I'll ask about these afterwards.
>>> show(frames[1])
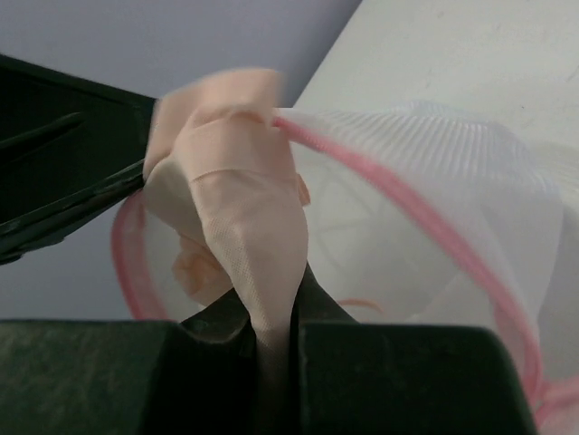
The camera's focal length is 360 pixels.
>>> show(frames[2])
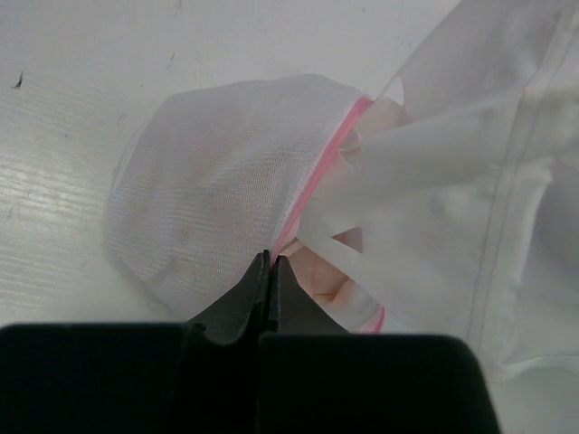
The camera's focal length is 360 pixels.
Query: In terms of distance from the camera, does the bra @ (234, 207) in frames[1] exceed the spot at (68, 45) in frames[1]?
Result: No
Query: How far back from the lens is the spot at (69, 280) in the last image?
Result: 23.6cm
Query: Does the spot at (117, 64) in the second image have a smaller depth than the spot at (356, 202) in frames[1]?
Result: Yes
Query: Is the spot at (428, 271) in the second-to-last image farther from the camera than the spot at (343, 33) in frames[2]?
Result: No
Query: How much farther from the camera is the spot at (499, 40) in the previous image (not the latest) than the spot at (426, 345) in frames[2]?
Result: 23.8cm
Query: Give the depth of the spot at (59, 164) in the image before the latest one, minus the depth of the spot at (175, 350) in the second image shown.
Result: 6.9cm
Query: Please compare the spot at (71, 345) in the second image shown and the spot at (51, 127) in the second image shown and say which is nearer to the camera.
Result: The spot at (71, 345) in the second image shown
